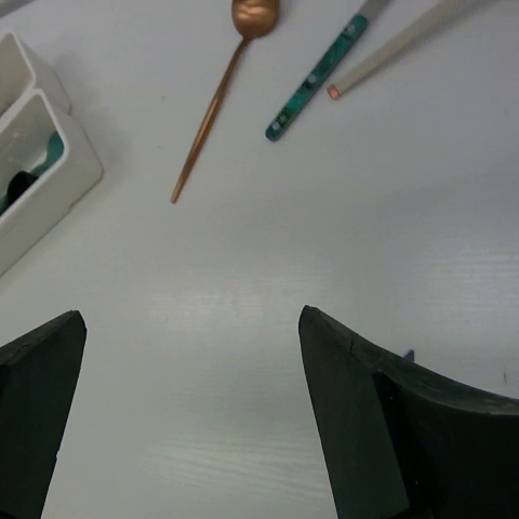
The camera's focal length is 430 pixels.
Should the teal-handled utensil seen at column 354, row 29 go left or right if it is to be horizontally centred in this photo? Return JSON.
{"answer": "left"}
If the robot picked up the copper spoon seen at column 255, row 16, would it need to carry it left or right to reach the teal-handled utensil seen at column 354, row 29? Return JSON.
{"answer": "right"}
